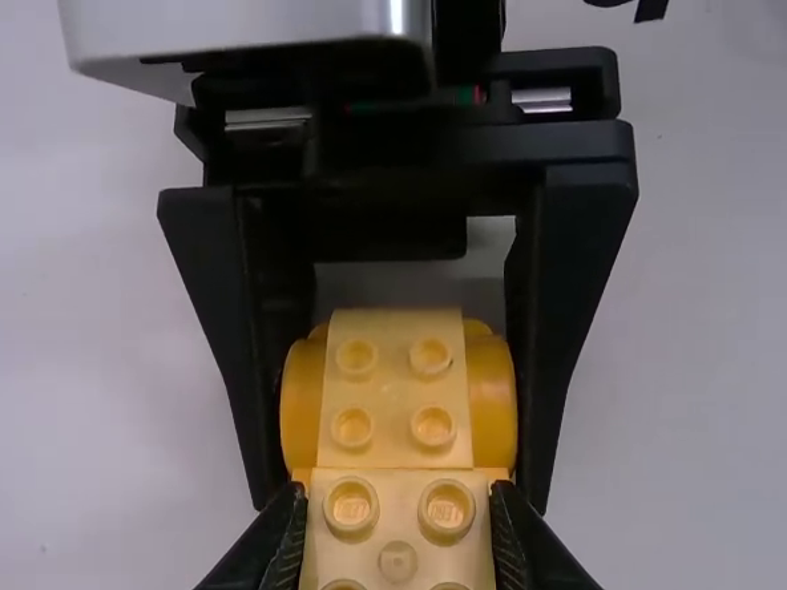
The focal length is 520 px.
Please report the left/right offset of the pale yellow block located at x=404, y=572 from the gripper. (in m) Number only. Positive means right. 0.002
